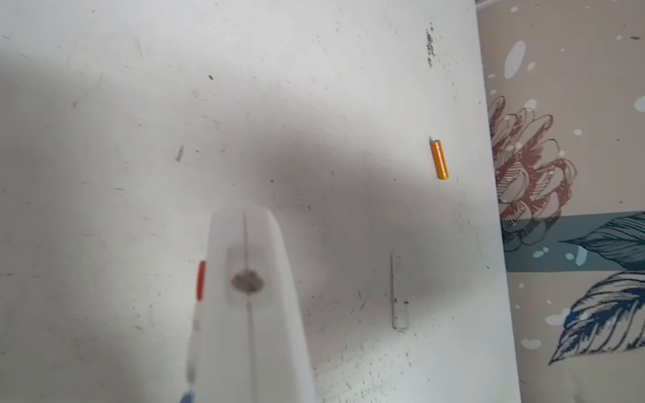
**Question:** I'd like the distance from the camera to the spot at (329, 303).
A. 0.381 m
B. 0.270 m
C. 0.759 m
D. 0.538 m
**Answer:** B.

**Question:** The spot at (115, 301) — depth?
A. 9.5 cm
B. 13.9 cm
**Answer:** B.

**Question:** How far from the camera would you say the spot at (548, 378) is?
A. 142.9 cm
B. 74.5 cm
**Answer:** B.

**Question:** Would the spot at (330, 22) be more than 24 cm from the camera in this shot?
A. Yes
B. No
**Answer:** A.

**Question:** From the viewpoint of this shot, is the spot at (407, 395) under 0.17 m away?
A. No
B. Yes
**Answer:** A.

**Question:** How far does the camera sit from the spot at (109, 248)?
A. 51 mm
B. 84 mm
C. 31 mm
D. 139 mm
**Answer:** D.

